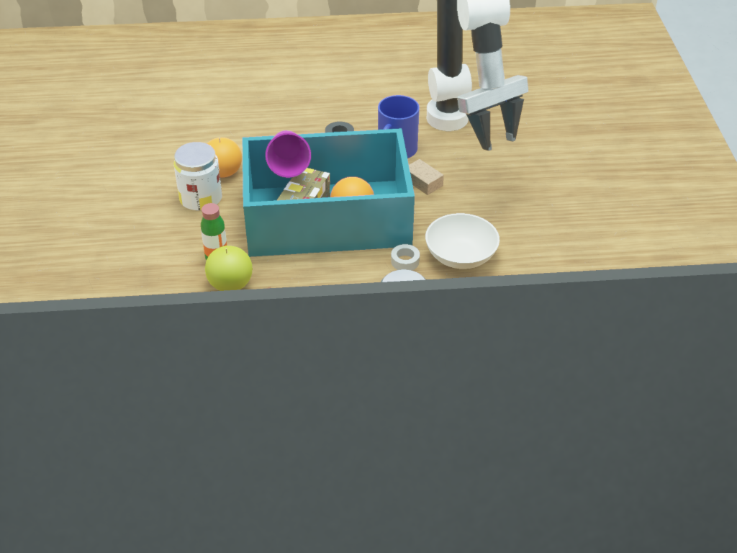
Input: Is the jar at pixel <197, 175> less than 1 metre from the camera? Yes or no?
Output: no
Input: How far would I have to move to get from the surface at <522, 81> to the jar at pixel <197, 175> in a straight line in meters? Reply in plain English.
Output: About 0.61 metres apart.
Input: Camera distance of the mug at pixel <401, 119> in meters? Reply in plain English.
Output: Depth: 2.06 metres.
